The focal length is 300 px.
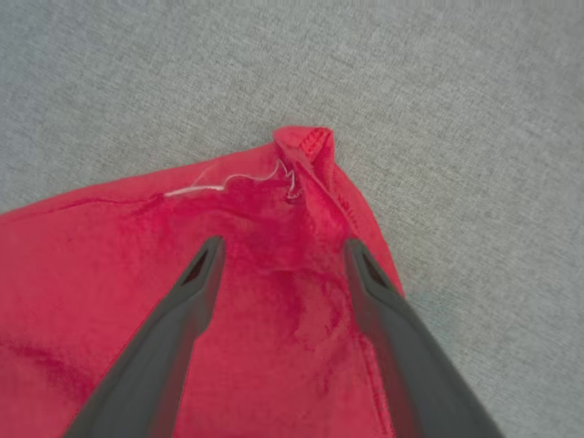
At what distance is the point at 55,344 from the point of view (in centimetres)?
13.8

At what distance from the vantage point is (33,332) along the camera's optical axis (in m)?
0.137

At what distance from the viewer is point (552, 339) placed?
145 millimetres

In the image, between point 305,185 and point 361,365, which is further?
point 361,365

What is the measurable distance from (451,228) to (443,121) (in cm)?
4.7

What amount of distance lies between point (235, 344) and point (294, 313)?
0.106 feet

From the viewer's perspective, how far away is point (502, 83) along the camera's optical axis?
136 millimetres

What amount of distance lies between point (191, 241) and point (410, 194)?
10.2 cm

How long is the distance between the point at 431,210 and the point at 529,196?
0.045 m

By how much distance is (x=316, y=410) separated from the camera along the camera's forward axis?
5.68 inches

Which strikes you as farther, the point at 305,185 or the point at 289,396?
the point at 289,396

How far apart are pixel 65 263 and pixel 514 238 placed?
21.1 cm

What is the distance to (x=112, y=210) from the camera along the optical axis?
0.443 ft

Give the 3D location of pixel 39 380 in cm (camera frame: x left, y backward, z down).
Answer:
(12.7, -13.8, 8.2)

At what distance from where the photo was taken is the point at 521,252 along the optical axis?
0.461 feet

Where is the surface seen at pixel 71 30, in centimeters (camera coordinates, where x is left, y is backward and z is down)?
(10.1, -12.6, -8.7)

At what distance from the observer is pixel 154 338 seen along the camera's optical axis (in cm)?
6.5

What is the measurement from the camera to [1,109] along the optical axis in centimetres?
12.9

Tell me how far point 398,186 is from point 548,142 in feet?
0.233

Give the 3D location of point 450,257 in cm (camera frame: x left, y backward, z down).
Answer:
(-7.1, -13.9, 1.7)
